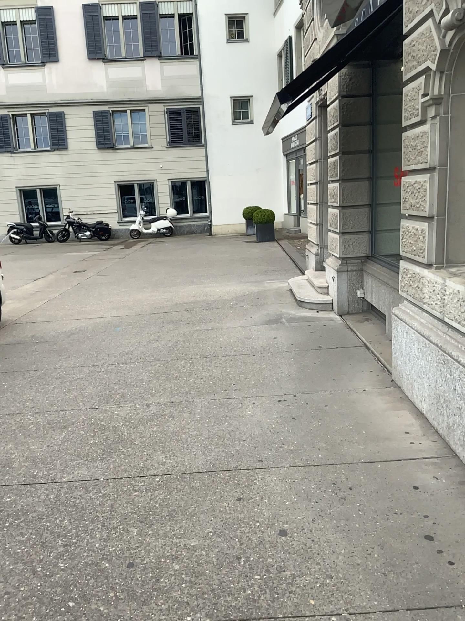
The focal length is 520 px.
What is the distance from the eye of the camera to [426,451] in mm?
3184

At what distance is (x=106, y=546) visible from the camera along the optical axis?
2518 millimetres

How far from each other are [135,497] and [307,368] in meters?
2.30

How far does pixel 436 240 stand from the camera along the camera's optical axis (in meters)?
3.47

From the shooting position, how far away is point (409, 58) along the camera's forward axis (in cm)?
378

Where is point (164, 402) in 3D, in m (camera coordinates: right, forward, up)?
(-0.55, 4.23, -0.81)

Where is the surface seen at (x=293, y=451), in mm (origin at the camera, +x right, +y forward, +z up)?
(393, 3297, -939)

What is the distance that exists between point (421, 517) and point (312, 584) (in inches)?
28.7

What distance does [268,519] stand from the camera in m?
2.64

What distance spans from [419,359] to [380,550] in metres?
1.65

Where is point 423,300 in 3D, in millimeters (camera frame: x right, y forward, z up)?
(1335, 3588, 20)

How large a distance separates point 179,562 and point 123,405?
2.01 metres

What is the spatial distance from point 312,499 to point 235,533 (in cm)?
48

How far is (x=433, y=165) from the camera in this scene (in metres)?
3.38

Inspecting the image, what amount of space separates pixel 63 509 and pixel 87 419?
3.89ft

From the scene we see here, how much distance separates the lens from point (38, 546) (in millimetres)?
2566

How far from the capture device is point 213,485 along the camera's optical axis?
2.98m

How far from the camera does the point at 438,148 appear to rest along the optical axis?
334 centimetres
